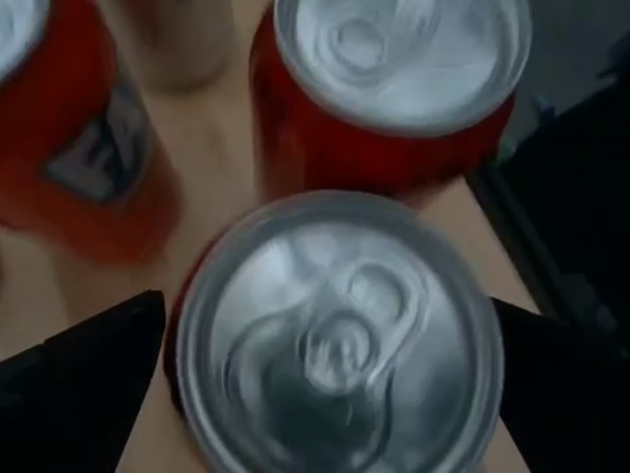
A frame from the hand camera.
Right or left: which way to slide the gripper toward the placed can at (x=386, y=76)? Right, that's it.
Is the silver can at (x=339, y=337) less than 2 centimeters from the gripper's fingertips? No.
